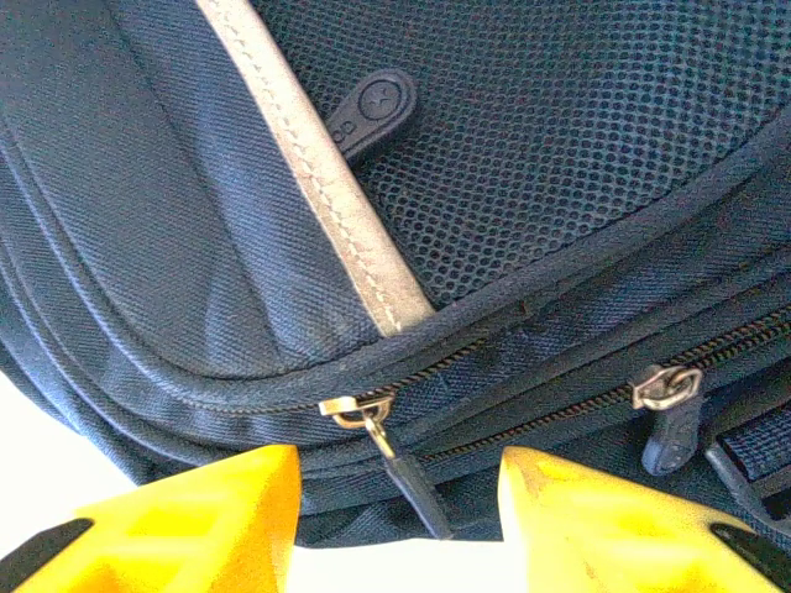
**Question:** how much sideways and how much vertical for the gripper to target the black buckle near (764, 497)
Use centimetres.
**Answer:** 8.9cm right and 2.4cm down.

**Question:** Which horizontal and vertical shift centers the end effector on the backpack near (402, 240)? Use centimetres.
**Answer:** 0.0cm right and 3.7cm up.

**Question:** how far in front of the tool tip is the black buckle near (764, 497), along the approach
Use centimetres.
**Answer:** Approximately 1.5cm.

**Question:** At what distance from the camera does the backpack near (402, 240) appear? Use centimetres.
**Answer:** Approximately 10.3cm.

